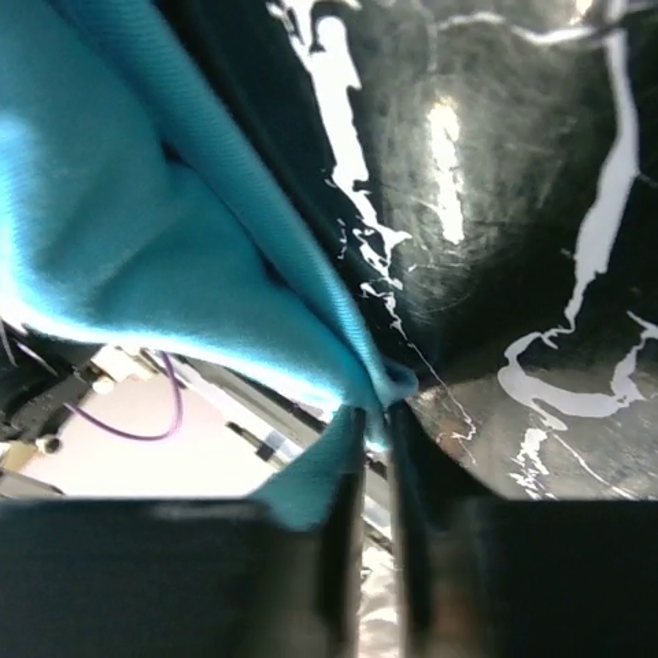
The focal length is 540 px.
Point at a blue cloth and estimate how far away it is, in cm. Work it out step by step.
Pixel: (95, 239)
Edge pixels: (13, 317), (252, 149)
Apparent size = sqrt((252 - 13)^2 + (317 - 149)^2) = 292 px
Physical size: about 4.6 cm
Depth = focal length * physical size / apparent size = 540 * 4.6 / 292 = 8.5 cm
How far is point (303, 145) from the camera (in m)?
0.08
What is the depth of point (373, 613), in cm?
109.5
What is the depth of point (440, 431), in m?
0.16
